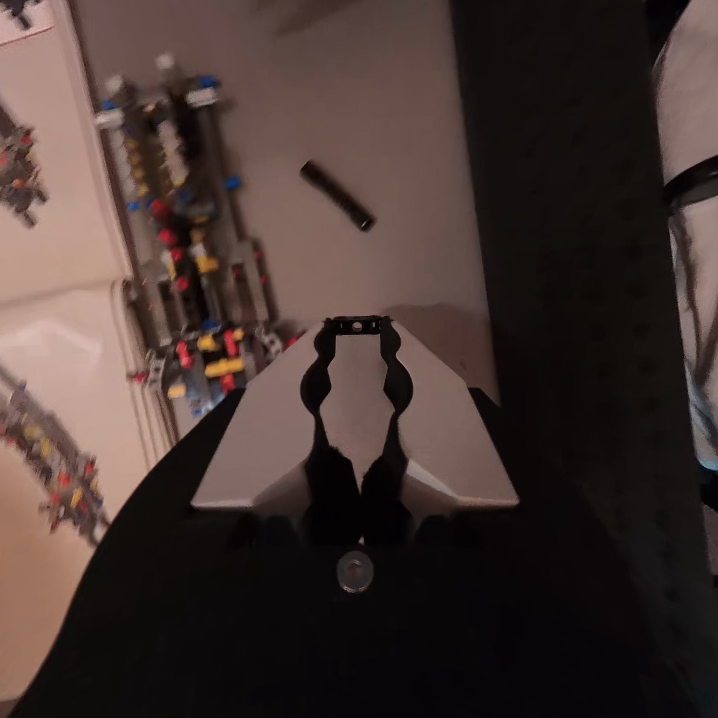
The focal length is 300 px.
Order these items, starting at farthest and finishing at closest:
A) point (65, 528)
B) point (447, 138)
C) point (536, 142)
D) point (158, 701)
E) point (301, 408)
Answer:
1. point (65, 528)
2. point (447, 138)
3. point (536, 142)
4. point (301, 408)
5. point (158, 701)

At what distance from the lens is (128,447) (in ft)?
0.668

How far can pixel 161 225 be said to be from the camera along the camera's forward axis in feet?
0.530

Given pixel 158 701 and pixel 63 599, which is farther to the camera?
pixel 63 599

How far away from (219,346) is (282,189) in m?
0.108

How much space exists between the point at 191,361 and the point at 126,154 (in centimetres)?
11.5

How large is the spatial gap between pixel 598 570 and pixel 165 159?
0.830ft

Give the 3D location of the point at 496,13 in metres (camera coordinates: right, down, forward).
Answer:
(0.075, -0.189, 0.166)

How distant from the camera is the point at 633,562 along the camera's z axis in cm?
17.2

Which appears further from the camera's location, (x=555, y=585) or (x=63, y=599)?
(x=63, y=599)

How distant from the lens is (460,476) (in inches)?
2.73

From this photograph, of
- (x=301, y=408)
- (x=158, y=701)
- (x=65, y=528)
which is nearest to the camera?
(x=158, y=701)

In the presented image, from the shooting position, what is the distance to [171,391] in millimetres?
196

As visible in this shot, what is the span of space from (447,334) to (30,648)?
369mm

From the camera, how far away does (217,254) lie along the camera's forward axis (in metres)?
0.194

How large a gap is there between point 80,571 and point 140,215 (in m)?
0.249

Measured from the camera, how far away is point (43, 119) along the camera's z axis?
200 millimetres

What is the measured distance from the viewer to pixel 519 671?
4.0 cm

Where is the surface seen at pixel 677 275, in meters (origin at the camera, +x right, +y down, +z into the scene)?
(0.197, -0.052, 0.187)

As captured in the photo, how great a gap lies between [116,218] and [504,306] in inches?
9.95

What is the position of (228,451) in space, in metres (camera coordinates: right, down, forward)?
(-0.032, 0.023, 0.075)

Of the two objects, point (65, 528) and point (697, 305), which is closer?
point (697, 305)

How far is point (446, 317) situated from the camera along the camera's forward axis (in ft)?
0.636
